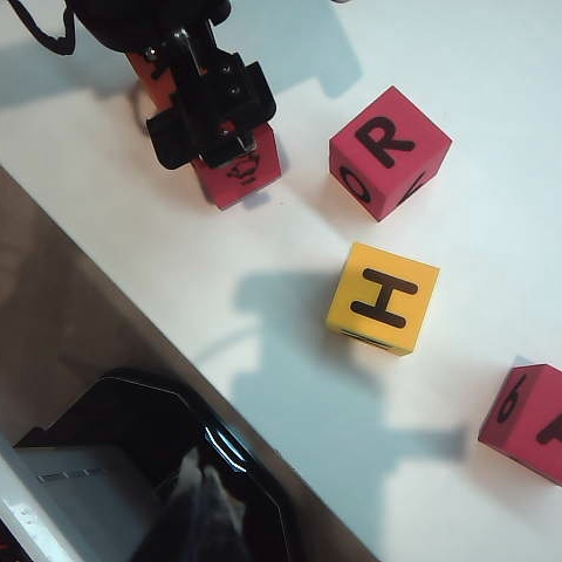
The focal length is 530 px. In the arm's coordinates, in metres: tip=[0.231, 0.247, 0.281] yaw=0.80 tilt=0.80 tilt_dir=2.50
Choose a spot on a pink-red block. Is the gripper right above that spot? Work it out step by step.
Pink-red block: pixel (253, 170)
Going straight down, the gripper lands at: (292, 432)
Error right in the picture ≈ -0.022 m
Error up in the picture ≈ 0.163 m
Picture right, in the arm's axes = (cos(yaw), sin(yaw)) = (cos(0.80), sin(0.80)) = (0.697, 0.717)
Picture up, in the arm's axes = (-sin(yaw), cos(yaw)) = (-0.717, 0.697)
Move = error right * picture right + error up * picture up = -0.022 * (0.697, 0.717) + 0.163 * (-0.717, 0.697) = (-0.132, 0.098) m
Target = tip + move = (0.231, 0.247) + (-0.132, 0.098) = (0.099, 0.345) m
Length of the move = sqrt((-0.132)^2 + 0.098^2) = 0.164 m
Lined up (within 0.02 m)? 0.164 >= 0.02, so no
